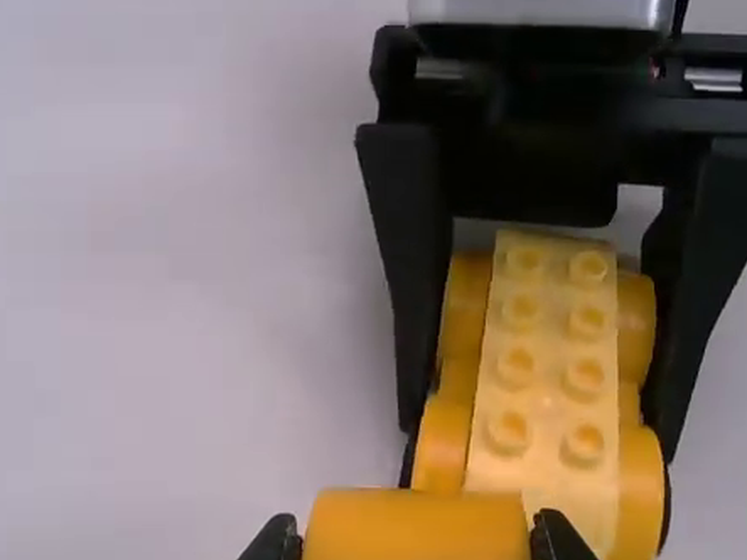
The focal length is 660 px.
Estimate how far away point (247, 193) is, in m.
0.244
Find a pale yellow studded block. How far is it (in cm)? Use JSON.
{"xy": [547, 414], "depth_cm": 14.7}
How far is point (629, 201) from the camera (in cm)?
24.0
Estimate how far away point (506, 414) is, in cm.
14.5
